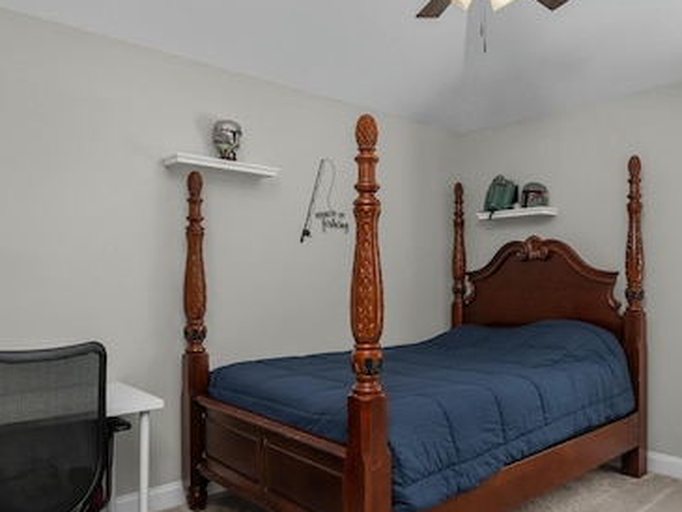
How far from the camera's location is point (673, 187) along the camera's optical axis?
3429mm

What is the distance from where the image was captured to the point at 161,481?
337 centimetres

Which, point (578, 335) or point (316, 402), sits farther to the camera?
point (578, 335)

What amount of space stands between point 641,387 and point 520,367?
0.98m

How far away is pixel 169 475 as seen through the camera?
11.1 feet

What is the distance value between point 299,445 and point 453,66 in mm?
2897

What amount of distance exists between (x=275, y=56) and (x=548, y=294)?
7.84 feet

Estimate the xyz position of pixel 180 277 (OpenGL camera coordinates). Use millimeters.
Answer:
(-881, -125, -3475)

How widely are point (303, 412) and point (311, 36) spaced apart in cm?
226

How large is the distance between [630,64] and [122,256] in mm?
3196

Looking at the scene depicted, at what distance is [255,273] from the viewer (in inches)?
149

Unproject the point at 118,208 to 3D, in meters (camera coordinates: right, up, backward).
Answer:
(-1.14, 0.25, -3.29)

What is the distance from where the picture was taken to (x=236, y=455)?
2.96 meters

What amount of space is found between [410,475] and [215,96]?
2.51 m

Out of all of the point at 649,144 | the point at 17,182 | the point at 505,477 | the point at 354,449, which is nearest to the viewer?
the point at 354,449

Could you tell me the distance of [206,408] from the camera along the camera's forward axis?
3.22m

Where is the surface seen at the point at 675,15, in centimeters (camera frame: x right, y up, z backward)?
(184, 133, -302)

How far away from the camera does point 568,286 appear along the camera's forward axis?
3.86m

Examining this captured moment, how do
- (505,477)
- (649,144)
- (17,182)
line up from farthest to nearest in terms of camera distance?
(649,144) → (17,182) → (505,477)

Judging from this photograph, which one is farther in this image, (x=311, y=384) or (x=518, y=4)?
(x=518, y=4)

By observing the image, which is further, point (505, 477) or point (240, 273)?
point (240, 273)

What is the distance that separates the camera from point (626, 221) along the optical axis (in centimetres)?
366

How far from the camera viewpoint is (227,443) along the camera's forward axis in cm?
304
